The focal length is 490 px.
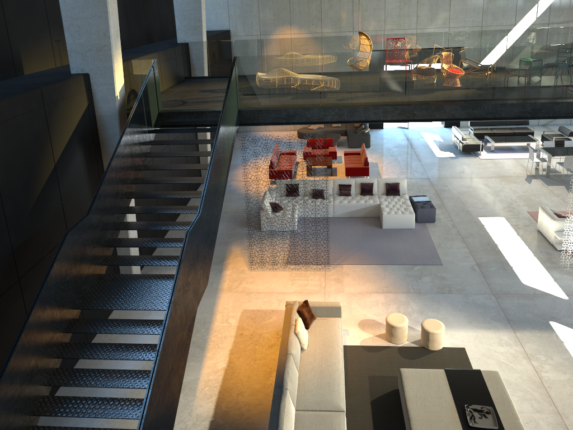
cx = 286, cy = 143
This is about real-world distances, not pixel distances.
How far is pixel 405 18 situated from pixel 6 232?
18.7 m

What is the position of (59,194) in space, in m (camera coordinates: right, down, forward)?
(-3.82, 0.86, 8.24)

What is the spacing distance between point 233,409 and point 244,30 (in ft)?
57.7

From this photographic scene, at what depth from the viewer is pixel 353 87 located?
15889 mm

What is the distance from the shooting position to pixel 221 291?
1067 cm

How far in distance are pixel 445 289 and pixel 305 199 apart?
5025 mm

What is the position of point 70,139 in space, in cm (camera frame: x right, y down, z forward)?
(-380, -6, 865)

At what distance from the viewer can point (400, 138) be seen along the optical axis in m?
21.5

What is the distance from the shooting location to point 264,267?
11.4m

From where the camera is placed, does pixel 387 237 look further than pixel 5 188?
Yes

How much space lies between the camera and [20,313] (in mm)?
7184

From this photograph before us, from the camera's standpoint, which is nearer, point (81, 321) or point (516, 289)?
point (81, 321)

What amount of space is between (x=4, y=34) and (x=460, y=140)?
16.0 m

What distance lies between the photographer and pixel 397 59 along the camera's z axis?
15.0 meters

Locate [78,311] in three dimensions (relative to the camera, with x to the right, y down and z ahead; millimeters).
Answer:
(-3011, 2423, 7093)

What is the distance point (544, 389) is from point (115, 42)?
9416 millimetres

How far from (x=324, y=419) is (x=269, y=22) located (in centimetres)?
1807

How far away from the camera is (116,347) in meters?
6.66

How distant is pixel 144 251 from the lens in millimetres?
11904

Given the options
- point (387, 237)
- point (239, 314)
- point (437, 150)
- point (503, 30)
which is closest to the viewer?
point (239, 314)

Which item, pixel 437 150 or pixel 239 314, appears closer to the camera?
pixel 239 314

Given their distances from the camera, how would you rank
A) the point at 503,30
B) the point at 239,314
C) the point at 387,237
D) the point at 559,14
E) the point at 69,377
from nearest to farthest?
the point at 69,377, the point at 239,314, the point at 387,237, the point at 559,14, the point at 503,30

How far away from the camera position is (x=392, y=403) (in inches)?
296
